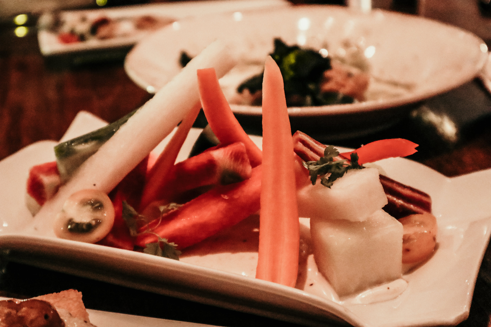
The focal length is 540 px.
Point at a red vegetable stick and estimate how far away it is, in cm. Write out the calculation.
Location: (277, 188)
Edge pixels: (269, 57), (279, 282)
Apparent span = √((279 - 269)² + (282 - 57)²) = 225 px
Physical span ≈ 9.3 cm
Depth = focal length · physical span / apparent span = 540 · 9.3 / 225 = 22.3 cm
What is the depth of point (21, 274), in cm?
23.2
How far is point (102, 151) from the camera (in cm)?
25.5
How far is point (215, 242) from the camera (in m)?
0.248
